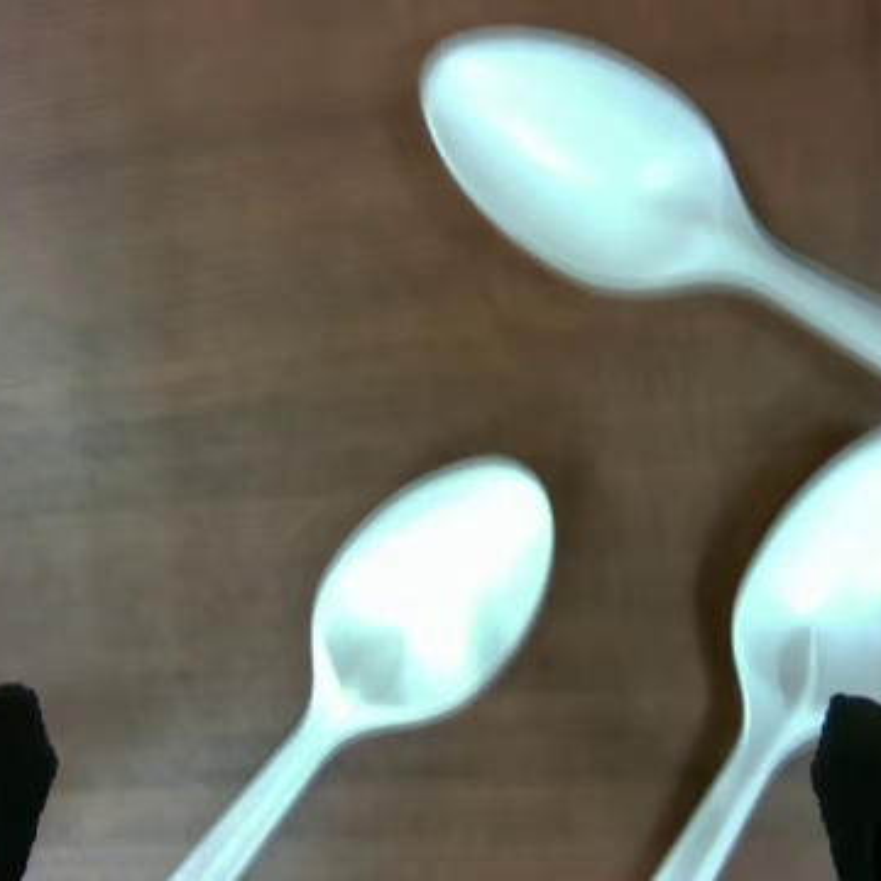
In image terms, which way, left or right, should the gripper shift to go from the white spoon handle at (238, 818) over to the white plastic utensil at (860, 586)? right
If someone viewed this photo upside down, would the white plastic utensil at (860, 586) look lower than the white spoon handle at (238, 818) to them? yes
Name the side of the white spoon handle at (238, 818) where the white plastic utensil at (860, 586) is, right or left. right
